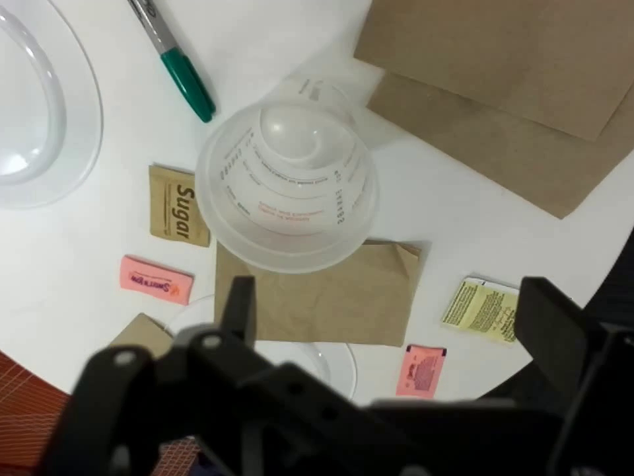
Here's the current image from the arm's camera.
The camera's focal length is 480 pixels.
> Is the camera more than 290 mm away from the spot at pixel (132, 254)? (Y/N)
Y
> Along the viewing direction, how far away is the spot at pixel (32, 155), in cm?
35.4 cm
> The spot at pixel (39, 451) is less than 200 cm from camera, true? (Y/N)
Y
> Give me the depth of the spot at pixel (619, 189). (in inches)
13.6 in
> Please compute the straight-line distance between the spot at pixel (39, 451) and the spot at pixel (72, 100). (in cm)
96.0 cm
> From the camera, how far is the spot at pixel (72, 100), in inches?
13.0 in
